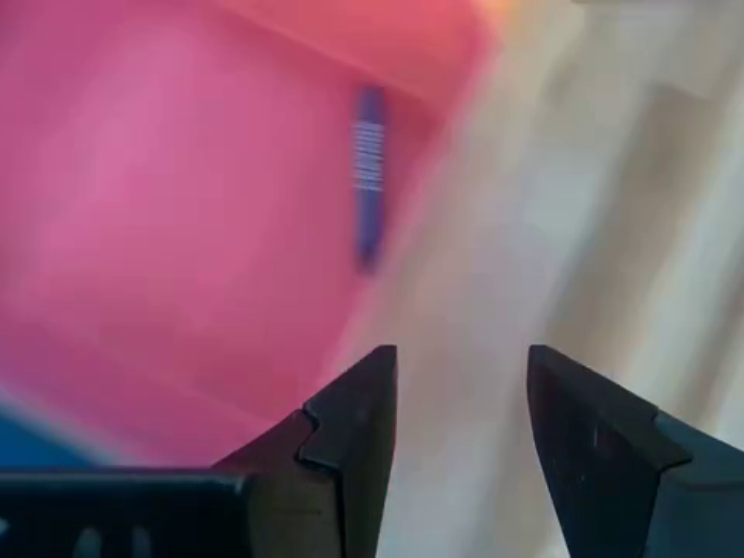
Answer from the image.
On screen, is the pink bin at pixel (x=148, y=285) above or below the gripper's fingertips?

The pink bin at pixel (x=148, y=285) appears above the gripper's fingertips in the picture.

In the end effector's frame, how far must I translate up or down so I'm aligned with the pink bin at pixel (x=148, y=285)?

Go 22 millimetres down.

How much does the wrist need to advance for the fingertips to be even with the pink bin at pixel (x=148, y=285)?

Something like 114 millimetres.

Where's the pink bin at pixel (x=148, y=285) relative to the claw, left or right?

The answer is left.

